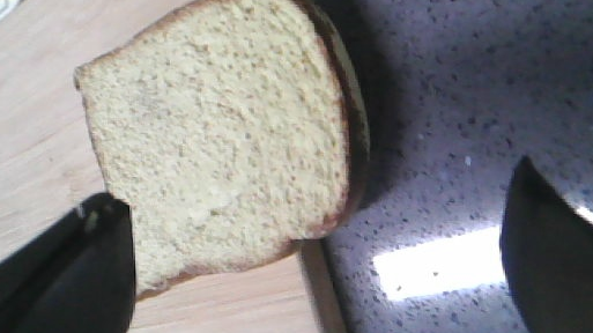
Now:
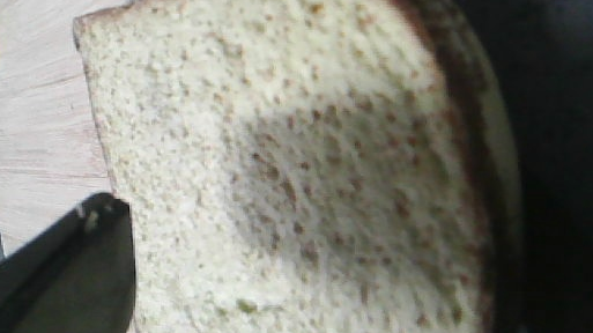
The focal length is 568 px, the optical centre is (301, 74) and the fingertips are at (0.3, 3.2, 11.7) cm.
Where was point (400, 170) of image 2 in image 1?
[299, 77]
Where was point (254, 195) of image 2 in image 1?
[219, 129]
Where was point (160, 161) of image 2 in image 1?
[148, 141]
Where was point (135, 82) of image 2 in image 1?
[129, 95]
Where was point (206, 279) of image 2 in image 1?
[187, 207]
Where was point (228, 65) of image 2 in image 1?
[199, 57]
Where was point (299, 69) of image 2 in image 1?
[242, 44]
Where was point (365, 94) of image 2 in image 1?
[278, 45]
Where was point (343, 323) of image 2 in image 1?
[279, 178]
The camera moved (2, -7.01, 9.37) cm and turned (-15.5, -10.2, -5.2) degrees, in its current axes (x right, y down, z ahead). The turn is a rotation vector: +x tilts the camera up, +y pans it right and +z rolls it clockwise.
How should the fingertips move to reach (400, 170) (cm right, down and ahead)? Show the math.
In image 1: (299, 77)
Lens distortion: small
Without the rotation = (299, 77) rotated by (15.5, 10.2, 5.2) degrees = (410, -77)
Parallax in y = -77 - 170 = -247 px
Pixels from centre = -77 - 74 = -151 px
Depth = (focal length * move down - pixels from centre * move ahead) / parallax = (568 * (-7.01) - (-151) * 9.37) / (-247) = (-3981.68 - (-1414.87)) / (-247) = -2566.81 / (-247) = 10.4 cm
Right of the camera = (x - centre x) * depth / focal length = (400 - 301) * 10.4 / 568 = 1.8 cm
Down from the camera = (y - centre y) * depth / focal length = (170 - 74) * 10.4 / 568 = 1.8 cm
From the fingertips = (right, down, depth) - fingertips = (1.8, 1.8, 10.4) - (0.3, 3.2, 11.7) = (1.5, -1.4, -1.3) cm
Between the fingers? maybe
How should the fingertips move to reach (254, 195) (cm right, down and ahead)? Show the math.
In image 1: (219, 129)
Lens distortion: small
Without the rotation = (219, 129) rotated by (15.5, 10.2, 5.2) degrees = (323, -29)
Parallax in y = -29 - 195 = -224 px
Pixels from centre = -29 - 74 = -103 px
Depth = (focal length * move down - pixels from centre * move ahead) / parallax = (568 * (-7.01) - (-103) * 9.37) / (-224) = (-3981.68 - (-965.11)) / (-224) = -3016.57 / (-224) = 13.5 cm
Right of the camera = (x - centre x) * depth / focal length = (254 - 301) * 13.5 / 568 = -1.1 cm
Down from the camera = (y - centre y) * depth / focal length = (195 - 74) * 13.5 / 568 = 2.9 cm
From the fingertips = (right, down, depth) - fingertips = (-1.1, 2.9, 13.5) - (0.3, 3.2, 11.7) = (-1.4, -0.3, 1.8) cm
Between the fingers? no
